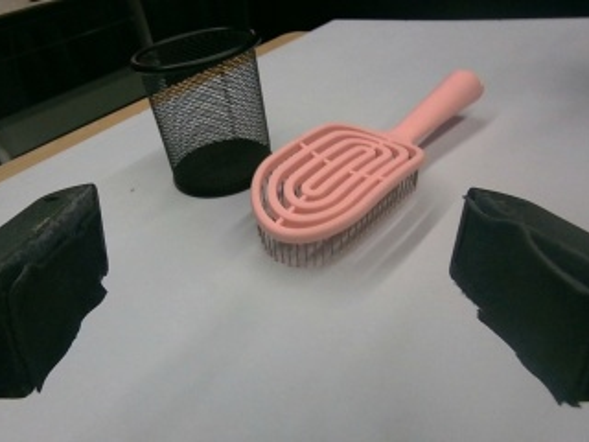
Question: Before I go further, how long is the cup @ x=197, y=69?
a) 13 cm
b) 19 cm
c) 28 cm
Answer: a

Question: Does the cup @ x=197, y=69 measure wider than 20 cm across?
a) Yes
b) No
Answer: b

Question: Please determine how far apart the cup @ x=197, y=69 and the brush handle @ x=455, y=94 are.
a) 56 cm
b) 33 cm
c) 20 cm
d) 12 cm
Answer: c

